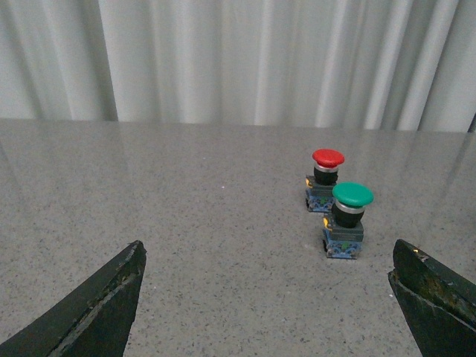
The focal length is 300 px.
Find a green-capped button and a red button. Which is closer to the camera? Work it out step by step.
Green-capped button: at (351, 193), depth ≈ 27.0 cm
Red button: at (328, 158), depth ≈ 35.0 cm
Comparison: 27.0 < 35.0
Closer to the camera: green-capped button
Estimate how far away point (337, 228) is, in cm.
28.3
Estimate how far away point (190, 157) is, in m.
0.51
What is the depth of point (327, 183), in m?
0.36
